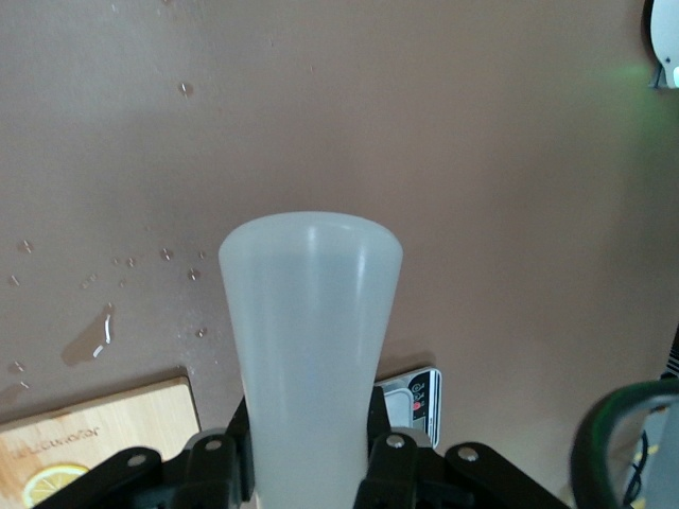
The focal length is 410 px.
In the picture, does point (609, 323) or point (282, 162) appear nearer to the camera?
point (282, 162)

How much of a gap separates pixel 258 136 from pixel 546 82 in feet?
1.111

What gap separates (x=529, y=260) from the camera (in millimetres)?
556

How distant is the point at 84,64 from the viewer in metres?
0.305

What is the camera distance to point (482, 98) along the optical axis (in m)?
0.443

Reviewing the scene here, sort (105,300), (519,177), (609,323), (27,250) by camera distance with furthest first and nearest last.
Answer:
(609,323), (519,177), (105,300), (27,250)

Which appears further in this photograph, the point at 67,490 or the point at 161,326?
the point at 161,326

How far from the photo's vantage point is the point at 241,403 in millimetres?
144

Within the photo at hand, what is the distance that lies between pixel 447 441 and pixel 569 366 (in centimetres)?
24.5

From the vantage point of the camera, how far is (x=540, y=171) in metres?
0.510

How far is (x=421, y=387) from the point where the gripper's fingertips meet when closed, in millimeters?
395

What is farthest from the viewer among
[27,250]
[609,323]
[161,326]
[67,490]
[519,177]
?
[609,323]

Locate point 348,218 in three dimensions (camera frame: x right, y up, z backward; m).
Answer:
(0.002, 0.012, -0.136)

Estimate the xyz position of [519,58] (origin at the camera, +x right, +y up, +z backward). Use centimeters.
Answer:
(19.4, 21.6, -44.4)

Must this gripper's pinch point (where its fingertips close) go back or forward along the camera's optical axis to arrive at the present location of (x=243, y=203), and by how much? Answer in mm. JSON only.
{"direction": "forward", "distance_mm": 222}

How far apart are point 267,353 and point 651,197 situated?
69.5cm

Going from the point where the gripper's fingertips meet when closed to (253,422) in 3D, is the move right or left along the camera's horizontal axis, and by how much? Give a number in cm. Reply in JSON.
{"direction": "left", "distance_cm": 1.8}

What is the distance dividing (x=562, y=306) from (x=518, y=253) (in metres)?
0.148

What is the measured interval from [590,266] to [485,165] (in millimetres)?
274

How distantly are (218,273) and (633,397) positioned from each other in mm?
336

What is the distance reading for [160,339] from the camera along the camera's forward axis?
1.310ft

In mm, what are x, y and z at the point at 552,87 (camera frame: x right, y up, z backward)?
(244, 196, -473)

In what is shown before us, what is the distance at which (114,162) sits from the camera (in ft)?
1.097

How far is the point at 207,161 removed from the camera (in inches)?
14.23

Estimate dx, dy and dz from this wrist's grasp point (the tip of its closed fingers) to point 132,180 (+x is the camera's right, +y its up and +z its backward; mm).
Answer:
(-166, 123, -180)

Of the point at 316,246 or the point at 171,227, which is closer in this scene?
the point at 316,246

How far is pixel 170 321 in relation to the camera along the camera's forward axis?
397 mm
